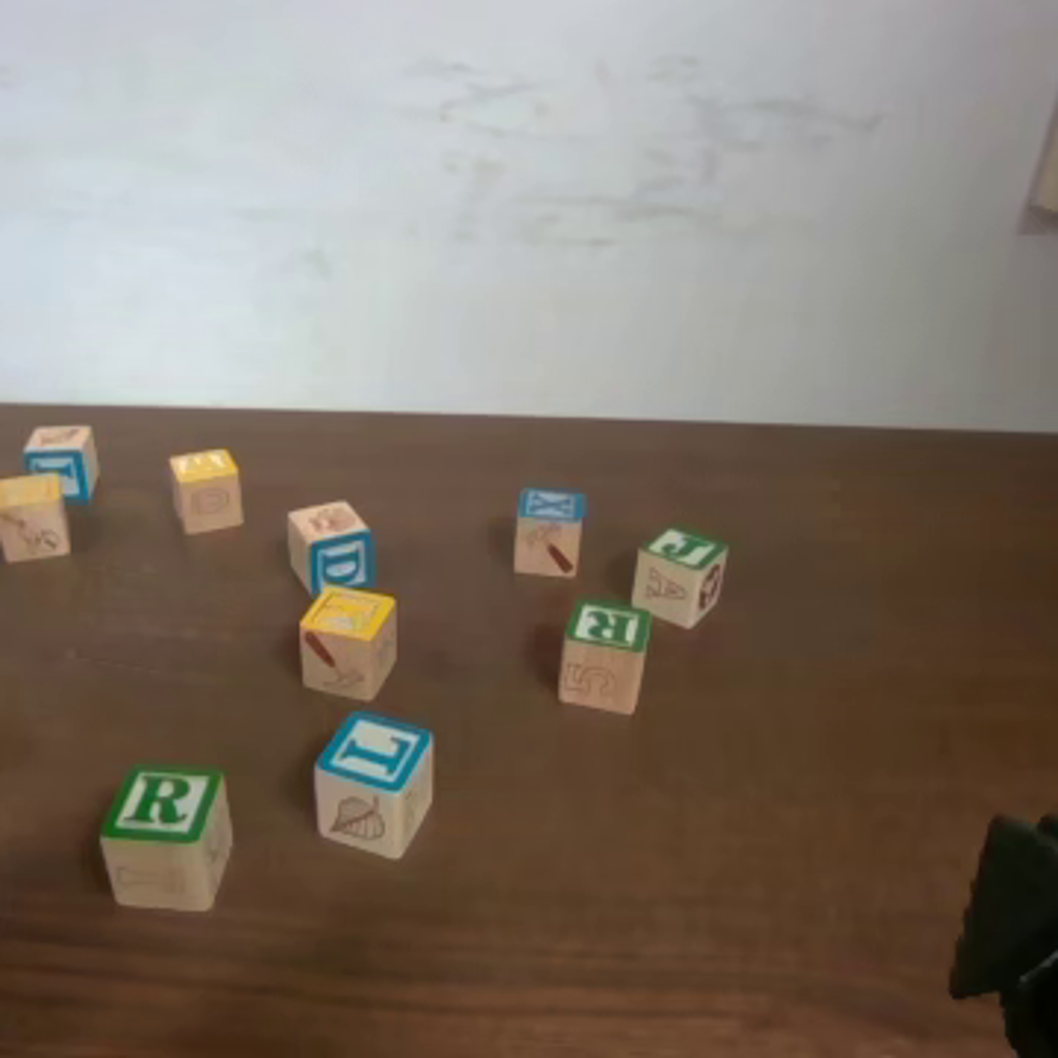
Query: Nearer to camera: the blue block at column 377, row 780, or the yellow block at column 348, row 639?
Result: The blue block.
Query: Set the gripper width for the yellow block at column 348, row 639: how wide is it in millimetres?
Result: Around 38 mm.
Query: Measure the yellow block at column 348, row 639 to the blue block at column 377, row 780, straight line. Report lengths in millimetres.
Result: Around 82 mm.
